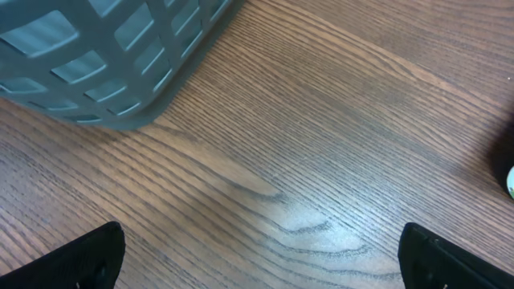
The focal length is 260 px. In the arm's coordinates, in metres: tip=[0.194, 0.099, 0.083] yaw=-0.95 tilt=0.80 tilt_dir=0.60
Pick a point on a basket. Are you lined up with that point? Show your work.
Basket: pixel (100, 65)
Where the gripper would land if it went straight down: (253, 237)
Error right in the image: about -0.074 m
Error up in the image: about 0.076 m
Image right, in the arm's axes = (cos(yaw), sin(yaw)) = (cos(-0.95), sin(-0.95)) = (0.582, -0.813)
Image up, in the arm's axes = (-sin(yaw), cos(yaw)) = (0.813, 0.582)
Move = error right * image right + error up * image up = -0.074 * (0.582, -0.813) + 0.076 * (0.813, 0.582) = (0.019, 0.104) m
Goal = tip + move = (0.194, 0.099) + (0.019, 0.104) = (0.213, 0.203) m
Distance to move = sqrt(0.019^2 + 0.104^2) = 0.106 m
Lined up (within 0.02 m)? 0.106 >= 0.02, so no
